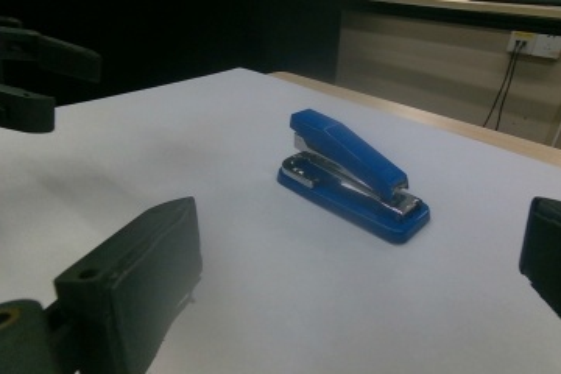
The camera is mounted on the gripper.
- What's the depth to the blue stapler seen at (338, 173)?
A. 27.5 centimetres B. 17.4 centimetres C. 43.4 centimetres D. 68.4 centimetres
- A.
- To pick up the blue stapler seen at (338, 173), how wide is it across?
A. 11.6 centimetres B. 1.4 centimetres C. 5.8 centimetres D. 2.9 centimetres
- C.
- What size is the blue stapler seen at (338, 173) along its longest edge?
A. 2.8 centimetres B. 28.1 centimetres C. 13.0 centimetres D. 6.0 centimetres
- C.
